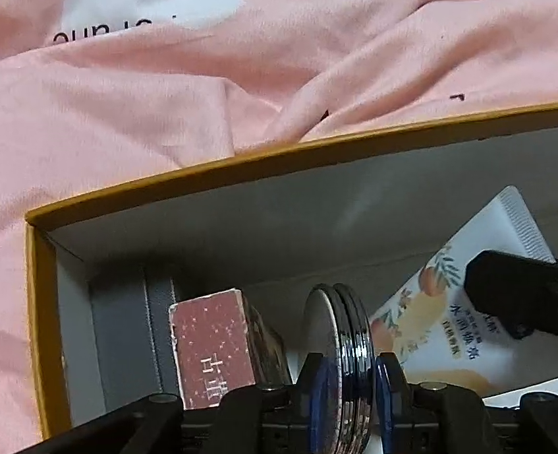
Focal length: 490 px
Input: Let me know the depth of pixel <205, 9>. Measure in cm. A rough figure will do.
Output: 32 cm
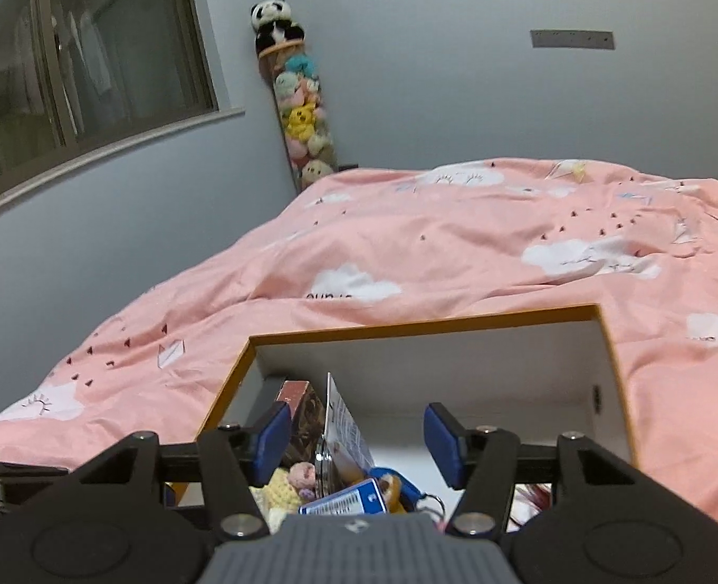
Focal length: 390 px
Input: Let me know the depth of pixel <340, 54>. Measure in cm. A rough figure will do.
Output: 196 cm
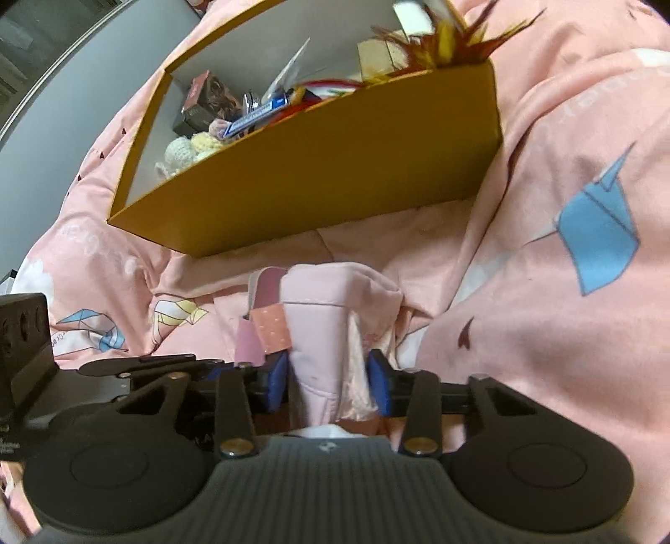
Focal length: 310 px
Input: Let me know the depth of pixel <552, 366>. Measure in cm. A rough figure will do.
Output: 9 cm
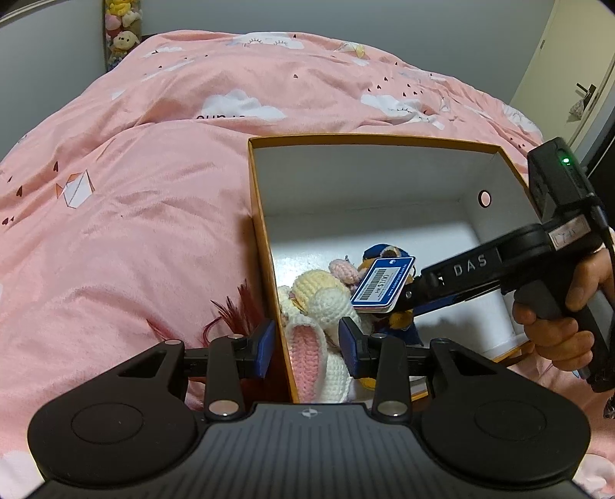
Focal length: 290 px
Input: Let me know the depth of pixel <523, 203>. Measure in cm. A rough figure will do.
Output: 27 cm
